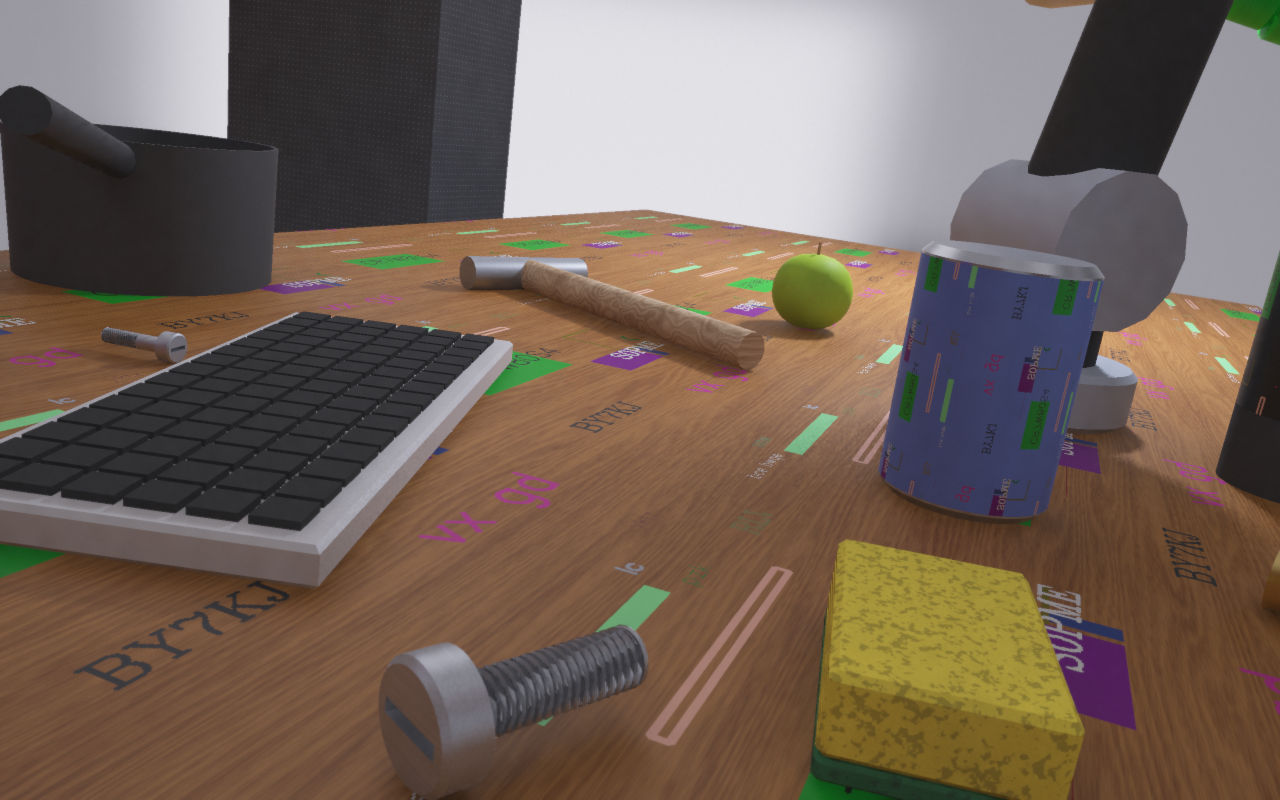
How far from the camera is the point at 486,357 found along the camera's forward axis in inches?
20.86

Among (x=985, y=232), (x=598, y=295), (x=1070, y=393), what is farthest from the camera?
(x=598, y=295)

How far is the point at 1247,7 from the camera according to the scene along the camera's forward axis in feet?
2.313

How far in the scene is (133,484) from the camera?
307mm

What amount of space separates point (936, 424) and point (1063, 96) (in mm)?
292

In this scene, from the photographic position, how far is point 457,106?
1.796 metres

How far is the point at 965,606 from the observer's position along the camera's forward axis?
0.268 m

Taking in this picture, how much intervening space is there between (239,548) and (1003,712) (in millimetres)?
209

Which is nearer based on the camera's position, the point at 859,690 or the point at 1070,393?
the point at 859,690

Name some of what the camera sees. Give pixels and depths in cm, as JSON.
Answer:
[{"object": "can", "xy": [988, 379], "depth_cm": 39.9}, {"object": "bolt", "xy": [517, 692], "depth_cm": 21.8}]

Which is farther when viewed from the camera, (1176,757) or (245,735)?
(1176,757)

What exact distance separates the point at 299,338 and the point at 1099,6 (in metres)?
0.493

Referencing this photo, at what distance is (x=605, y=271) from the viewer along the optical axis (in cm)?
99.3

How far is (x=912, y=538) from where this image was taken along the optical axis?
0.390 meters

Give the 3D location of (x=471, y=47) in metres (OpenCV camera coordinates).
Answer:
(-0.305, -0.638, 1.797)

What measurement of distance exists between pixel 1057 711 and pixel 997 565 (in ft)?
0.523

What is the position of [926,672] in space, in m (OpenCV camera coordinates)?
(0.066, 0.063, 0.230)

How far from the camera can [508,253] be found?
40.63 inches
